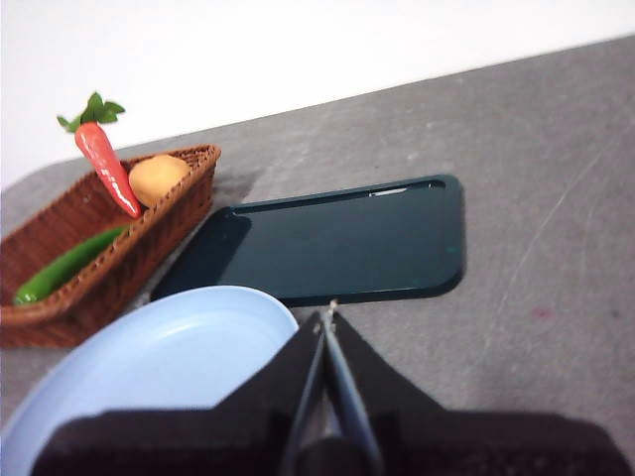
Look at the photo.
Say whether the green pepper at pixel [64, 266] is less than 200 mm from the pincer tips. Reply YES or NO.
NO
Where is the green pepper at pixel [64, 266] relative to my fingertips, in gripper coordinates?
243 mm to the left / 106 mm down / 267 mm forward
